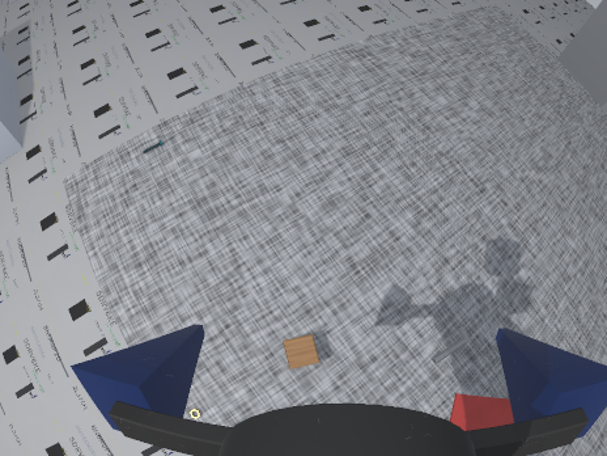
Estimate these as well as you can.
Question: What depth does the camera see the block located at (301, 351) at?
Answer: 13.2 in

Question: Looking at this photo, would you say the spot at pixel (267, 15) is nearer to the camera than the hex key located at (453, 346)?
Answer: nope

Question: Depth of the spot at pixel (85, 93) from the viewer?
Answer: 49.9 in

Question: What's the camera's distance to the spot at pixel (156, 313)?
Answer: 14.2 in

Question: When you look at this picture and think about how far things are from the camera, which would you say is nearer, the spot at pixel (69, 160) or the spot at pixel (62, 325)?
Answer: the spot at pixel (62, 325)

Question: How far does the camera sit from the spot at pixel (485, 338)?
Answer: 15.0 in

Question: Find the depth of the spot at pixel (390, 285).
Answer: 15.6 in

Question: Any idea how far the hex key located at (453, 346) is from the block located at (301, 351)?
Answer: 7.0 in

